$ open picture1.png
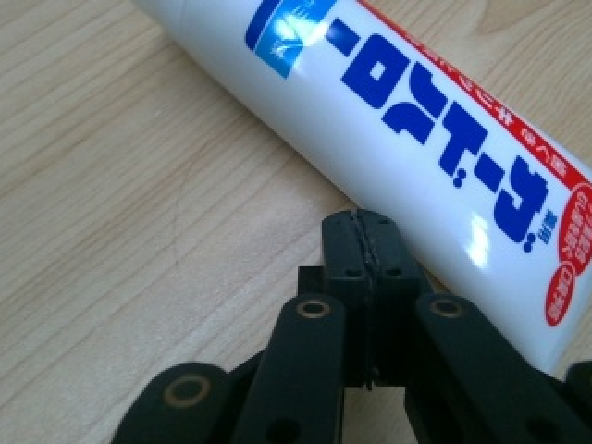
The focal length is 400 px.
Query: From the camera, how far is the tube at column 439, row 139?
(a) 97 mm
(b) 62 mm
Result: a
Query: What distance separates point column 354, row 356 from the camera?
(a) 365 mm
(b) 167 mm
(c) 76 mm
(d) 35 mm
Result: c
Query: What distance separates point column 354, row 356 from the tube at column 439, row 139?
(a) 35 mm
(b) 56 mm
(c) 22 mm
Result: b
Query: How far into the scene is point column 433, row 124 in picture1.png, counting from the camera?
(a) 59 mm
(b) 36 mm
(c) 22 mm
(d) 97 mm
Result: d
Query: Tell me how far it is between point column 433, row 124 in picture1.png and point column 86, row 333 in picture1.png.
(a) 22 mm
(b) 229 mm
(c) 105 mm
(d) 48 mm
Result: c
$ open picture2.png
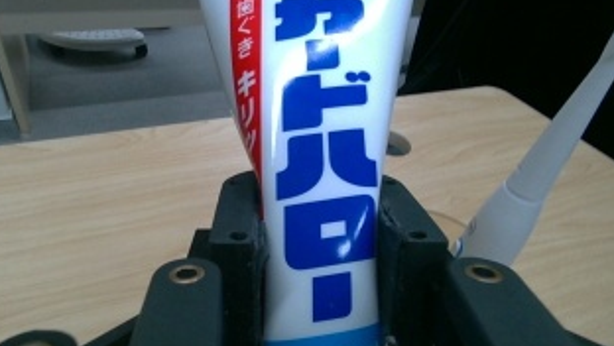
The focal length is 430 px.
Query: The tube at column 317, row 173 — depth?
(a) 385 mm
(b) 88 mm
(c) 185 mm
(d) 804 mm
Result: b
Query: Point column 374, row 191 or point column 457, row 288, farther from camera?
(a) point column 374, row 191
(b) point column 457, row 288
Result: a
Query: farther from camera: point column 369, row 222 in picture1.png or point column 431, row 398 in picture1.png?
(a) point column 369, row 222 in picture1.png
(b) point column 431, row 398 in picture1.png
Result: a
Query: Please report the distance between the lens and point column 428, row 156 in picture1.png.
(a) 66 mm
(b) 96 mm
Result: b
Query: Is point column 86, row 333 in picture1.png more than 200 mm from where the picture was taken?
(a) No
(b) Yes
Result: a
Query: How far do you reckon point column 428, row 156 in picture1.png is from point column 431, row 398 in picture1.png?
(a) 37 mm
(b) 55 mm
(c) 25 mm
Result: b
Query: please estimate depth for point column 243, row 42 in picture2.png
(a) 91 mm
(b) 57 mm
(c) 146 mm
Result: a
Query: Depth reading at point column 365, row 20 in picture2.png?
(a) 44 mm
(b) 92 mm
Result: b
